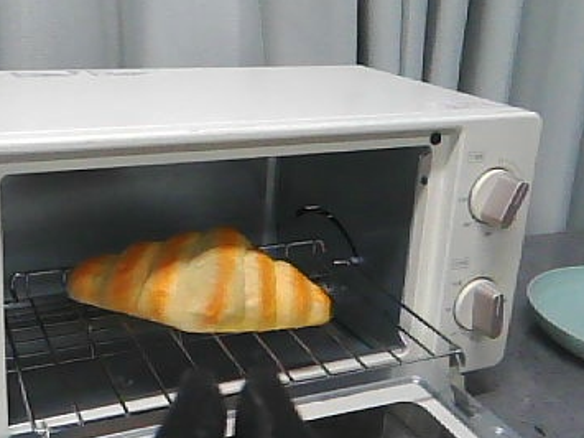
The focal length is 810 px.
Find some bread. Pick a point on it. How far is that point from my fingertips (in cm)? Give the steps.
Where the fingertips would meet: pixel (230, 428), depth ≈ 11.6 cm
Bread: pixel (199, 282), depth ≈ 44.9 cm
Ahead = object depth - fingertip depth = 44.9 - 11.6 = 33.3 cm
Right of the fingertips ≈ -1.8 cm
Down from the fingertips ≈ 1.4 cm
Distance = √(ahead² + right² + down²) = √(33.3² + (-1.8)² + 1.4²) = 33.4 cm
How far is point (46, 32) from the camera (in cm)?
59.3
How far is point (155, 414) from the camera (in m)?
0.455
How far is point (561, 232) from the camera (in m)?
0.925
